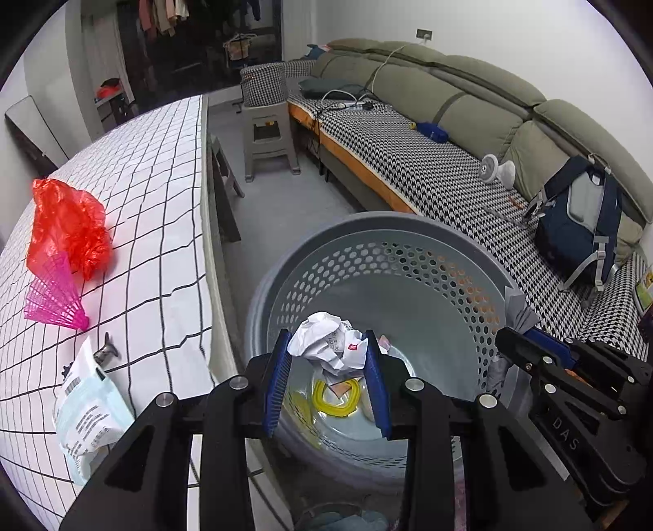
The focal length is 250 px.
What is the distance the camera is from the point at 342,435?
1.090 ft

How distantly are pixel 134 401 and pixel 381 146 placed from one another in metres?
1.025

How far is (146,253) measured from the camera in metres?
0.194

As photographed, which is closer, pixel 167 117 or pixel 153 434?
pixel 153 434

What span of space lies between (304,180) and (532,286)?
4.500 ft

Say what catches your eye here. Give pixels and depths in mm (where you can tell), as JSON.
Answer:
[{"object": "checked table", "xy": [163, 184], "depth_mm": 265}, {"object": "red plastic bag", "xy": [67, 225]}, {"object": "grey perforated basket", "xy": [392, 262], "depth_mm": 302}, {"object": "crumpled white paper ball", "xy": [331, 345], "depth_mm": 108}]

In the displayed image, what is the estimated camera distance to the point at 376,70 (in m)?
1.355

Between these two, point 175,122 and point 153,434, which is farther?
point 175,122

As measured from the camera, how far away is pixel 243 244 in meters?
1.191

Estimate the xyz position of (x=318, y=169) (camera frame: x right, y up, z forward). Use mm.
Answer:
(-59, 706, 1593)

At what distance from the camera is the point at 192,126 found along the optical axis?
1.321 feet

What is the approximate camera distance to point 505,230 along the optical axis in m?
0.633

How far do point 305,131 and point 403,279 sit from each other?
1.387 meters

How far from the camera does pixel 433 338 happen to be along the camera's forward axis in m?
0.332

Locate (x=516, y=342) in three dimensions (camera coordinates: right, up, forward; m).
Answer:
(0.119, -0.043, 0.120)

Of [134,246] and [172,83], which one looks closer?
[134,246]

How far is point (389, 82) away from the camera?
4.101 feet

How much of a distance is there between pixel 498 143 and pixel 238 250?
1.358 metres
